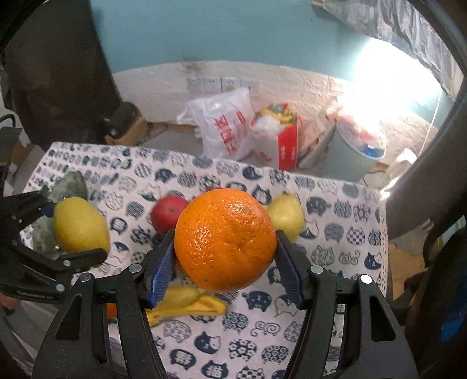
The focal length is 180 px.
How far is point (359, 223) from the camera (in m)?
0.27
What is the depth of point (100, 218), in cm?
15.2
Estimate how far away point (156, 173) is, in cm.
35.8
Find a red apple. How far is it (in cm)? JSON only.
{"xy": [166, 212], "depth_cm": 25.9}
